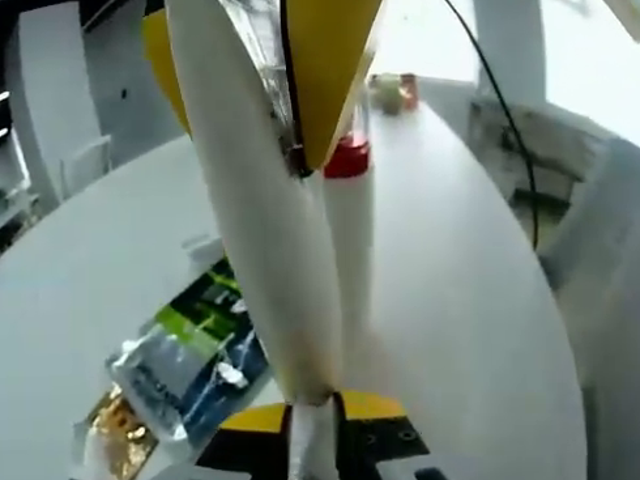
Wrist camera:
the spot at (107, 417) distance to camera: 12.0 centimeters.
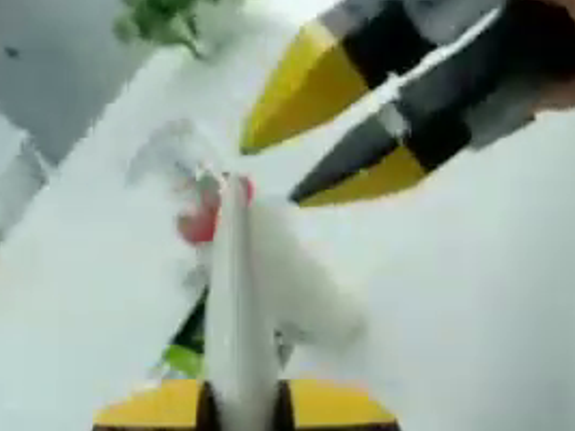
the spot at (356, 350) distance to camera: 27.7 centimeters.
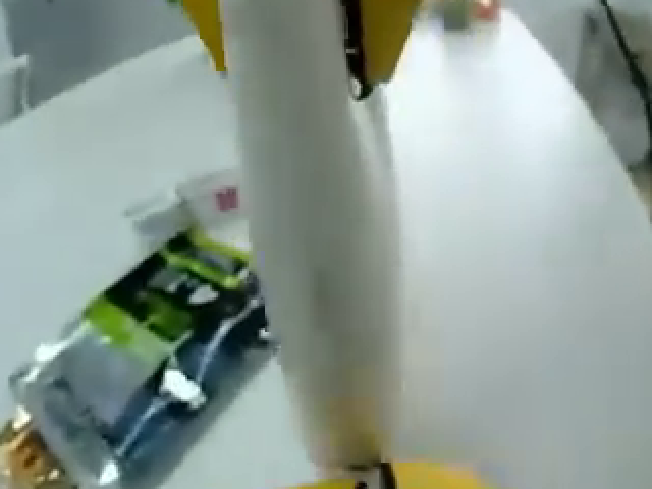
the spot at (477, 19) distance to camera: 110.4 centimeters.
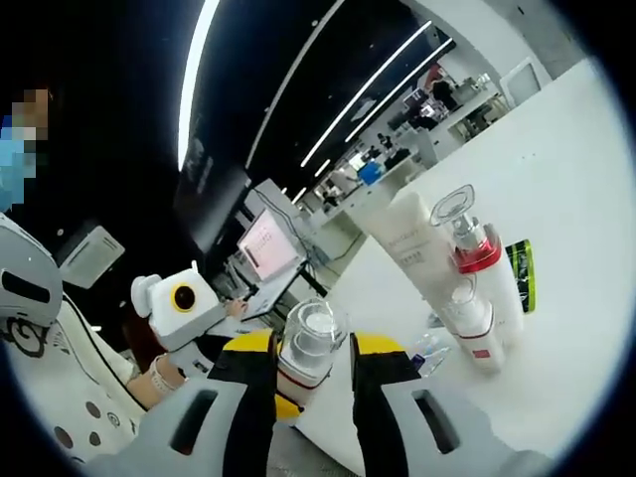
the spot at (175, 155) distance to camera: 204.3 centimeters.
